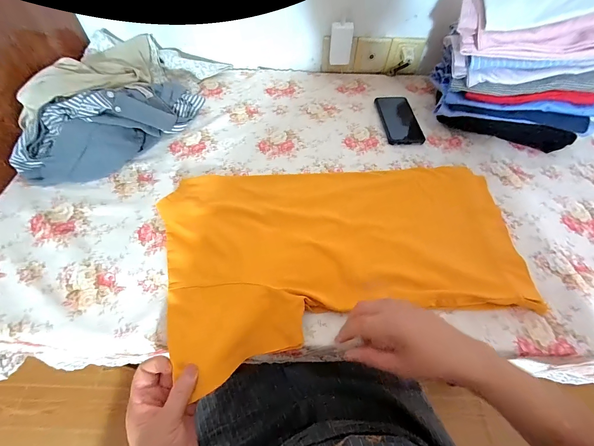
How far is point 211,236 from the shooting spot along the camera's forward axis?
43.1cm

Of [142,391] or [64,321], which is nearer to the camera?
[142,391]

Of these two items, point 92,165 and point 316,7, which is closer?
point 92,165

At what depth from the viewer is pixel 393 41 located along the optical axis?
2.210ft

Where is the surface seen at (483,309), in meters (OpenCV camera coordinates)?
(0.268, 0.124, 0.394)

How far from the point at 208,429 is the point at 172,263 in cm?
32.5

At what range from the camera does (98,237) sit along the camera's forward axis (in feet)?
1.484

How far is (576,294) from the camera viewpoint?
1.337 feet

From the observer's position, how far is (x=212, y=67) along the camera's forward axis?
0.706m

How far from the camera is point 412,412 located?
1.472 ft

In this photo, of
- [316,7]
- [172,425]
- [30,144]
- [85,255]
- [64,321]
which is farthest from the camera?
[316,7]

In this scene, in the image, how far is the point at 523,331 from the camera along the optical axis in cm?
38.0

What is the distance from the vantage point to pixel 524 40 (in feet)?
1.499

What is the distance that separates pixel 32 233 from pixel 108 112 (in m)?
0.241

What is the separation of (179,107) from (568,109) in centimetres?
75.7

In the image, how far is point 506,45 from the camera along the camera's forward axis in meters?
0.469

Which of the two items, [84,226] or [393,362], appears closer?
[393,362]

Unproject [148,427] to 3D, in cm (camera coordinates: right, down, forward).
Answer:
(-15.0, 20.7, 27.7)

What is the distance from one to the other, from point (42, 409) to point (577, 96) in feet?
5.478

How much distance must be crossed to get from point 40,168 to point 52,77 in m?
0.167

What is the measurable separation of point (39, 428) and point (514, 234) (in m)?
1.442

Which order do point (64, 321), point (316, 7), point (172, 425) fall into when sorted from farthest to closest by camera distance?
point (316, 7), point (64, 321), point (172, 425)

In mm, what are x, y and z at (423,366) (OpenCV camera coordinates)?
(129, 146, 280)
